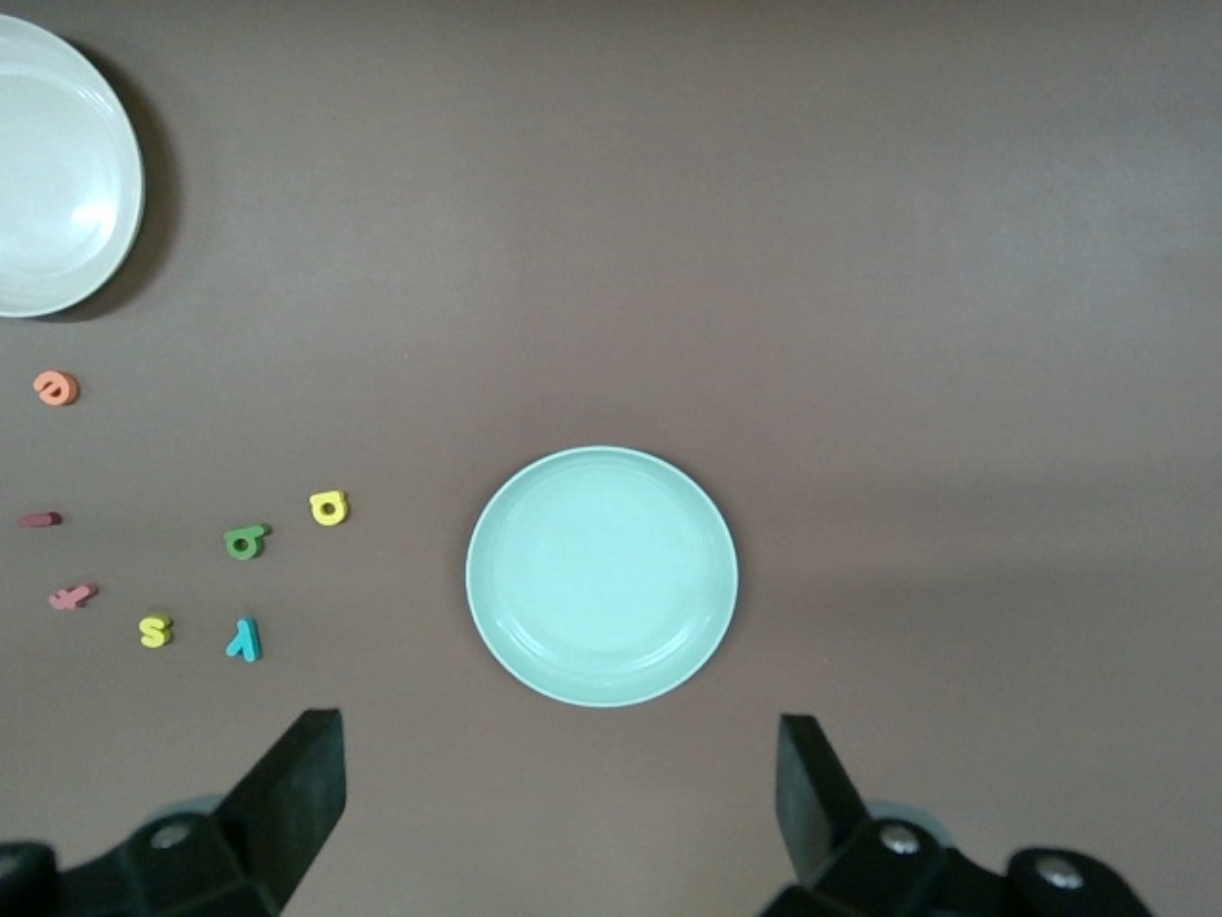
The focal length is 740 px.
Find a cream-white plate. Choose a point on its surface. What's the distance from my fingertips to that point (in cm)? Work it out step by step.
Where the fingertips would meet: at (567, 730), depth ≈ 16.4 cm
Cream-white plate: at (69, 151), depth ≈ 51.7 cm
Ahead = object depth − fingertip depth = 51.7 − 16.4 = 35.3 cm
Right of the fingertips ≈ -37.5 cm
Down from the fingertips ≈ -27.8 cm
Total distance = √(ahead² + right² + down²) = √(35.3² + (-37.5)² + (-27.8)²) = 58.5 cm
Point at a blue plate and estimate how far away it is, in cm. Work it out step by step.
Position in the image: (600, 558)
Edges: (466, 576), (736, 576)
Size in pixels = 736 − 466 = 270 px
Real size ≈ 19.7 cm
Distance = focal length × real size ÷ size in pixels = 740 × 19.7 ÷ 270 = 54.0 cm
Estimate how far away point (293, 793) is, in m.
0.126
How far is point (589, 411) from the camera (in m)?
0.545
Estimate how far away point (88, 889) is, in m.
0.101
